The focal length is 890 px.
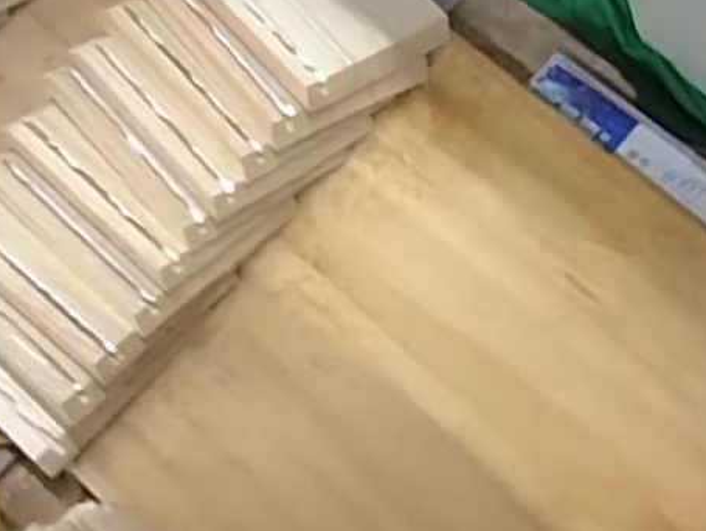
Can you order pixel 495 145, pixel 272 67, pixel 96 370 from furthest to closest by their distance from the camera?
pixel 495 145 > pixel 272 67 > pixel 96 370

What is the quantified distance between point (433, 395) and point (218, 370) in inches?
3.54

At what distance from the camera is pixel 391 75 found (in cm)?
39.2

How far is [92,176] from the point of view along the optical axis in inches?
13.56

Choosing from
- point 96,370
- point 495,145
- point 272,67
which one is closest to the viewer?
point 96,370

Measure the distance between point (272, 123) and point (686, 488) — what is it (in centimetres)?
21.9

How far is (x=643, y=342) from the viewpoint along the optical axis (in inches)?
15.20

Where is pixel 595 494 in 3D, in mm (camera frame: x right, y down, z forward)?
(95, 92, 367)

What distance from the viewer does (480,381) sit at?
377 mm

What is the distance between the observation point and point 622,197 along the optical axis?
0.40 metres

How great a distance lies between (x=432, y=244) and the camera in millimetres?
393

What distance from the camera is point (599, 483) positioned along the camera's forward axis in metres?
0.37

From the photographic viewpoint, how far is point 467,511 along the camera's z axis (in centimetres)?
36.2

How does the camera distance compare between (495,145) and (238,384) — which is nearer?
(238,384)

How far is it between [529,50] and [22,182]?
0.25 metres

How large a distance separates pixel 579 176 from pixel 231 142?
157 millimetres

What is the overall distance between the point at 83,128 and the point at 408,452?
186 mm

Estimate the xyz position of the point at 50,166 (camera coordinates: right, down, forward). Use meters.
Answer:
(-0.120, -0.039, 0.344)

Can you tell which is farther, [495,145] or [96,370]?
[495,145]

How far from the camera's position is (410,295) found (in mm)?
386

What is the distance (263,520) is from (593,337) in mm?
157

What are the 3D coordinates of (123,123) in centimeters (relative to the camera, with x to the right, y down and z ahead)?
(-9.2, -5.7, 34.9)

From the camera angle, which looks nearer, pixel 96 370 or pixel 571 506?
pixel 96 370
